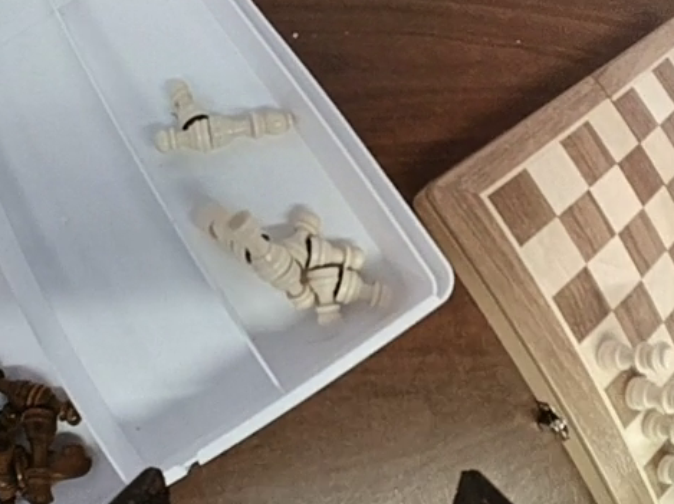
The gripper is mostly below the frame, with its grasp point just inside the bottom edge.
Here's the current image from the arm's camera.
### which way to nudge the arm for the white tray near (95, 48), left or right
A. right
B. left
B.

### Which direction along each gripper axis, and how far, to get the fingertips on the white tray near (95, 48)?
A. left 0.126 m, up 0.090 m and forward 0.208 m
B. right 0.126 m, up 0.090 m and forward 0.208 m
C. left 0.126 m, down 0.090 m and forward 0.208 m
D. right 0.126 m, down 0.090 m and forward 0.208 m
A.

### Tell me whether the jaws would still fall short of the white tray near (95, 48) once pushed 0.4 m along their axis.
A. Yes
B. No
B.

